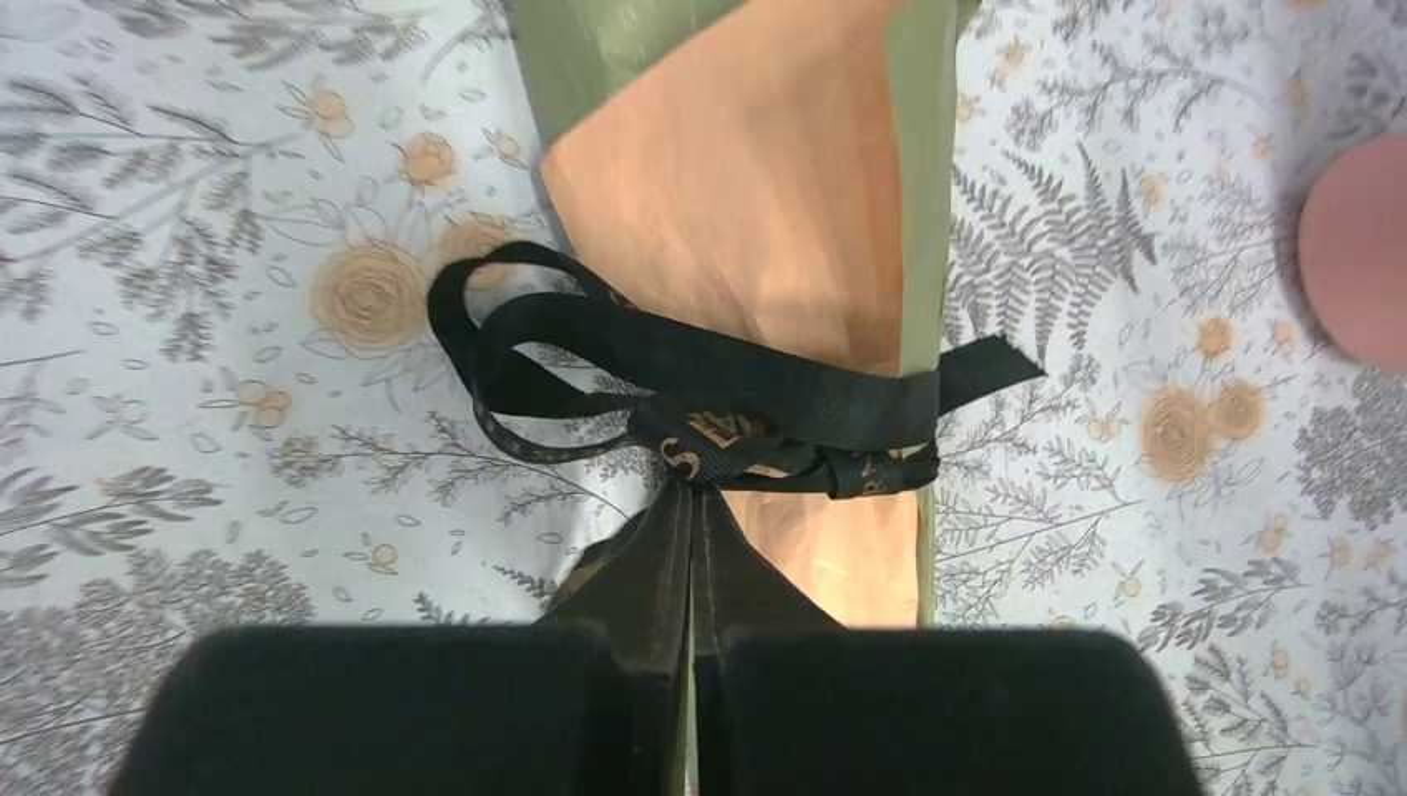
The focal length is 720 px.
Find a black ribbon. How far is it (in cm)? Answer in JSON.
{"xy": [764, 422], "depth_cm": 21.5}
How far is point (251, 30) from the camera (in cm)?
25.1
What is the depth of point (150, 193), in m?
0.240
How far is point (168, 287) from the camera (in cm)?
24.1
